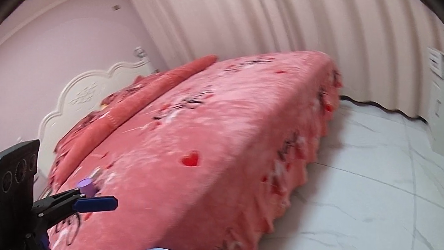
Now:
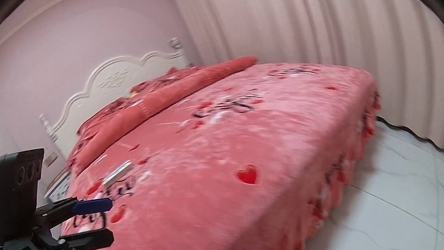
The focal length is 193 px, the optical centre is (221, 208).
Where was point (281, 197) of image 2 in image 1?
[224, 175]
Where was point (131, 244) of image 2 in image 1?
[98, 233]
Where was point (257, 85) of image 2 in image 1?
[212, 81]
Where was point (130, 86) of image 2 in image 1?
[100, 100]
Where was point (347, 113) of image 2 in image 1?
[295, 92]
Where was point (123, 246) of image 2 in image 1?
[92, 235]
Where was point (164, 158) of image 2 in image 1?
[126, 159]
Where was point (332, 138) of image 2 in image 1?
[279, 116]
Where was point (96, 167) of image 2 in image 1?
[73, 179]
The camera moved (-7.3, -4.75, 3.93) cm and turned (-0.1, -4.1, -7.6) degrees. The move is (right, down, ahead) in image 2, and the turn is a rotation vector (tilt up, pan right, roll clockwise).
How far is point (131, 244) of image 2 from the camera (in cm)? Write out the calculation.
In image 1: (98, 233)
Lens distortion: too large to triangulate
Estimated depth ~ 31.9 cm
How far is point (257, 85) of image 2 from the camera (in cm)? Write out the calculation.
In image 1: (212, 81)
Lens distortion: too large to triangulate
Estimated depth ~ 79.9 cm
